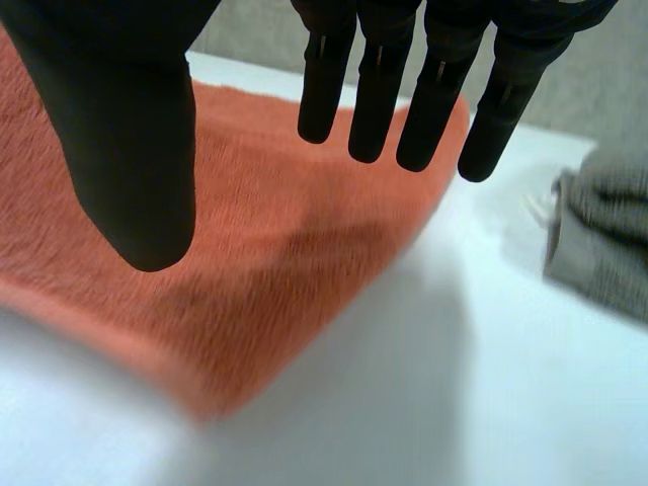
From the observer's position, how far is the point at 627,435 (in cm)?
15.1

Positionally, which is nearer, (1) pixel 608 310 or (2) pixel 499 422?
(2) pixel 499 422

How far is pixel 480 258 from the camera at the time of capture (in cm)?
24.0

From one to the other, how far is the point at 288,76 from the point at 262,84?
0.085 meters

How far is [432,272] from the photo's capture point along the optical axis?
220 millimetres

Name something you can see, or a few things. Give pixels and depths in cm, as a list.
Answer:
- towel (253, 263): 20.1 cm

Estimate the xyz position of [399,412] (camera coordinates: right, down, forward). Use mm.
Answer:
(29, 63, 144)

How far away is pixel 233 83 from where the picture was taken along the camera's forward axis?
50.7 centimetres

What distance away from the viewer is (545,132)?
0.587 m

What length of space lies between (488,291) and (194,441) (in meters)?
0.161

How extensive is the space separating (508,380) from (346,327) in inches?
2.78

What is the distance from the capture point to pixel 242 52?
2.066 feet

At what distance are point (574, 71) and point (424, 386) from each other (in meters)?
0.578

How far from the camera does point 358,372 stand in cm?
15.6

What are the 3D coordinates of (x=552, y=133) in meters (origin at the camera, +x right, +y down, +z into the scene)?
(0.346, -0.159, 0.590)

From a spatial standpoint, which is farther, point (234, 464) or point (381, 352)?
point (381, 352)

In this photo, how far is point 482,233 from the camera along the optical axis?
0.881 feet

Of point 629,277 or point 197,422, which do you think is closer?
point 197,422
